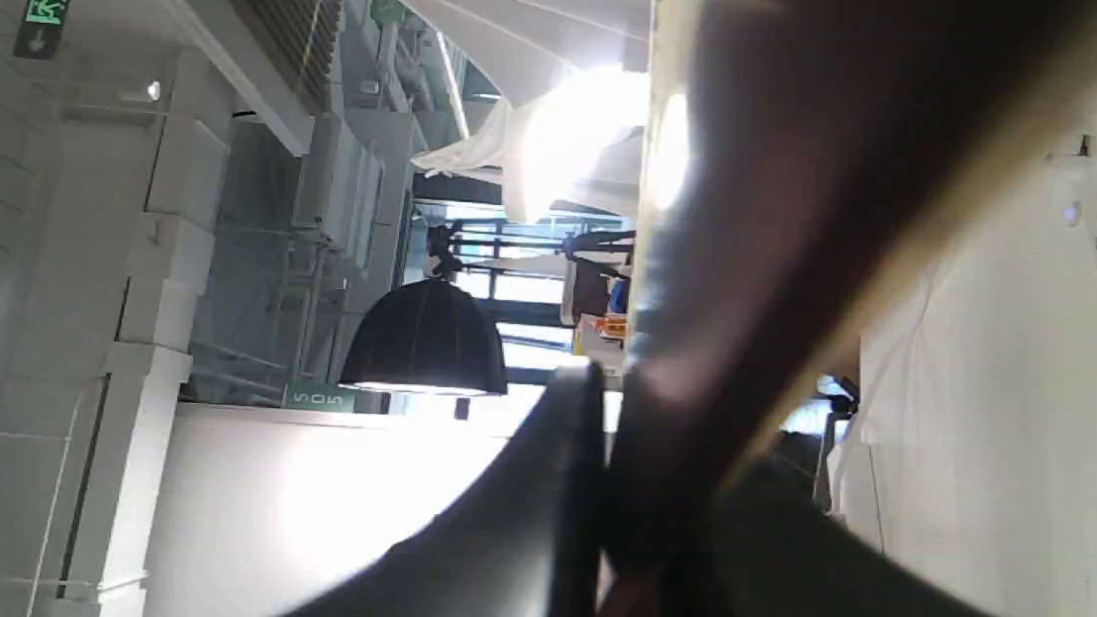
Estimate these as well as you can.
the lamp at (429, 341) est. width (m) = 0.63
